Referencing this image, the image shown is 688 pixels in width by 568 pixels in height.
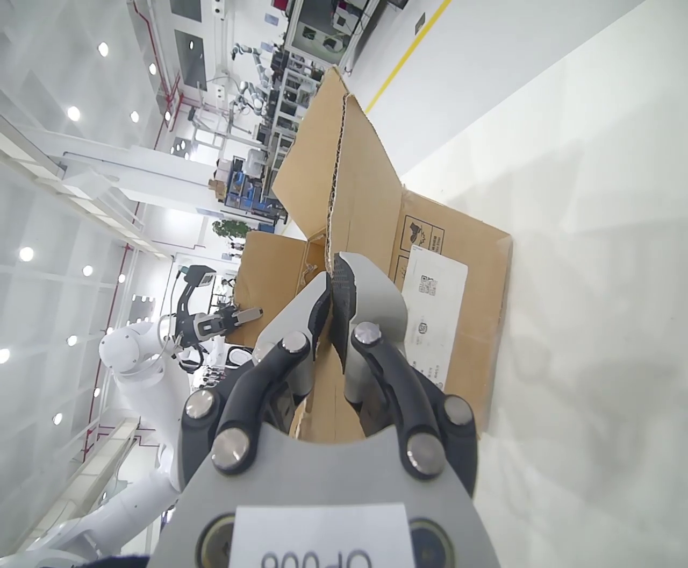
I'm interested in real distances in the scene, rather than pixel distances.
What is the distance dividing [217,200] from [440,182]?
604.8 centimetres

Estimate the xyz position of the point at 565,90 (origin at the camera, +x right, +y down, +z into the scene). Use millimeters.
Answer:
(241, -193, 241)

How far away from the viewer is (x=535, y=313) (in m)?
0.250

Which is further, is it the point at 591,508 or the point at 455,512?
the point at 591,508

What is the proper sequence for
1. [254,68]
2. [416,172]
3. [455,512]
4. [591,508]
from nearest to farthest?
[455,512]
[591,508]
[416,172]
[254,68]

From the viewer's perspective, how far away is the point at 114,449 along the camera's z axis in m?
5.734

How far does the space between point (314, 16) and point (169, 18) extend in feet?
15.938

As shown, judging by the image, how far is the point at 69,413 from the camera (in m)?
5.276

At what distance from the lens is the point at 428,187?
0.441 metres

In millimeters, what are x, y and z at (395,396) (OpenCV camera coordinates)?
(16, 32, 69)

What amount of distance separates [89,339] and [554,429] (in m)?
8.381

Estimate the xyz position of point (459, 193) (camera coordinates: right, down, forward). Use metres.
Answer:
(0.183, -0.120, 0.370)

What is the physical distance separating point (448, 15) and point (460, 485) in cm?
222.8

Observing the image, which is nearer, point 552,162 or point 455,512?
point 455,512

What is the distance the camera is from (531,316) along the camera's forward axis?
253 mm

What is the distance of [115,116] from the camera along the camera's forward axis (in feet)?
16.793

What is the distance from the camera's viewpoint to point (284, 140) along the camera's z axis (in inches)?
193.16

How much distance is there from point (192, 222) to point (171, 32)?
427.6 centimetres

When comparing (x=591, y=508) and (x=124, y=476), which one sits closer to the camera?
(x=591, y=508)

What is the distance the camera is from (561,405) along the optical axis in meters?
0.214

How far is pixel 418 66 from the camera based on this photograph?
168.0 centimetres

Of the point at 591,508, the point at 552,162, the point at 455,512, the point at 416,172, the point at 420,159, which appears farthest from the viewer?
the point at 420,159

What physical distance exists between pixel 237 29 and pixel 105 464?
9767 mm
